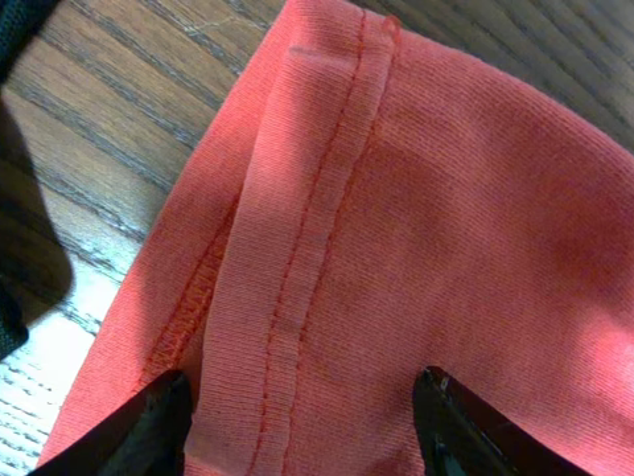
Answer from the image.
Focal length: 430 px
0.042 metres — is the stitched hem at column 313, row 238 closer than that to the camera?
No.
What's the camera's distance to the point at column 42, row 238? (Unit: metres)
Approximately 0.086 metres.
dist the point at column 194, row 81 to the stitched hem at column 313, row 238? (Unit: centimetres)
Approximately 4.1 centimetres.
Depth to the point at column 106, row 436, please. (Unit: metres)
Approximately 0.062 metres.
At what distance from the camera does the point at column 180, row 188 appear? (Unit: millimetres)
Approximately 87 millimetres.
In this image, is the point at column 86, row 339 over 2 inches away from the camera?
Yes.
